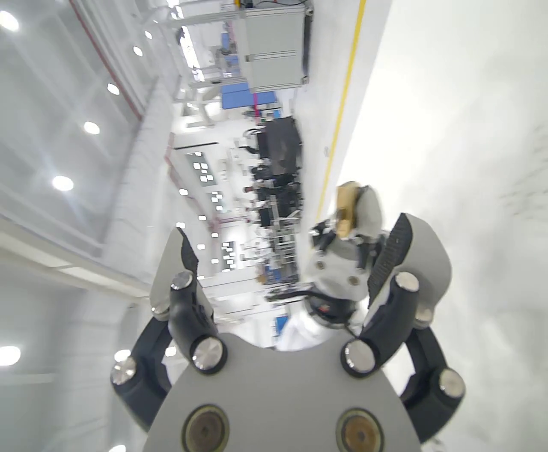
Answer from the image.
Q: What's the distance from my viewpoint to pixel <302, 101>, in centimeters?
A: It's 353.0 centimeters away.
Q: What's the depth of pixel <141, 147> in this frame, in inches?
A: I'd estimate 149.4 inches.
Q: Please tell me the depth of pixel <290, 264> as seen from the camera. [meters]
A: Roughly 5.782 meters from the viewpoint.
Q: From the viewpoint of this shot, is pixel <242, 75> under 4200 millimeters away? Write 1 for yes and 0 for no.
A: 1
